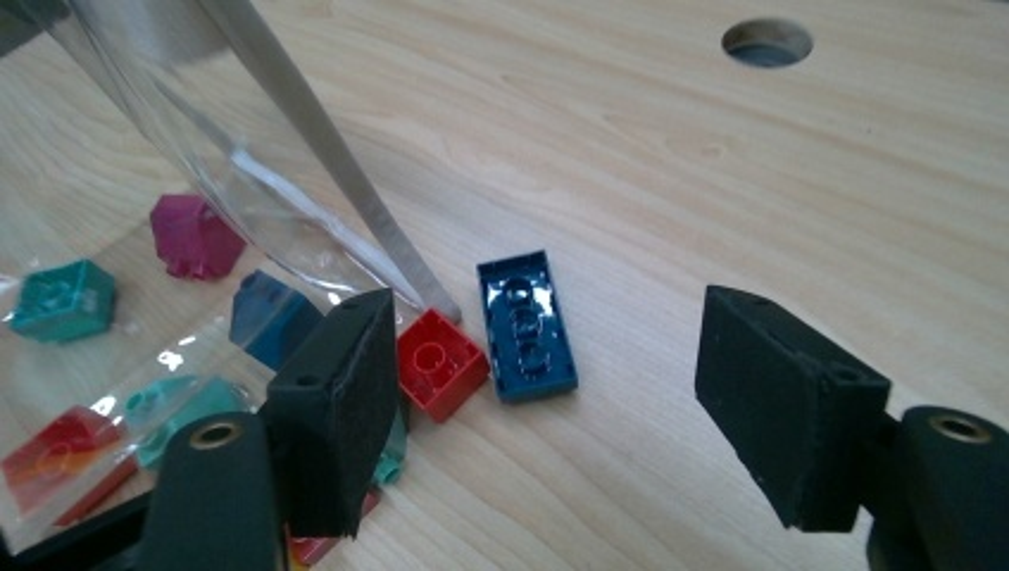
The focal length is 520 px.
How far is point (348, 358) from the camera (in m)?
0.078
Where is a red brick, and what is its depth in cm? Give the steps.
Pixel: (441, 362)
Edges: (405, 395), (466, 334)
Apparent size = √((466 − 405)² + (395 − 334)²) = 86 px
True size ≈ 3.3 cm
Depth = focal length × true size / apparent size = 520 × 3.3 / 86 = 20.0 cm
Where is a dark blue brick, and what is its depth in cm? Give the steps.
Pixel: (527, 324)
Edges: (488, 335), (560, 319)
Apparent size = √((560 − 488)² + (335 − 319)²) = 74 px
True size ≈ 3.1 cm
Depth = focal length × true size / apparent size = 520 × 3.1 / 74 = 21.8 cm
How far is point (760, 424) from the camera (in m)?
0.083
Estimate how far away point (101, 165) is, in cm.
34.2
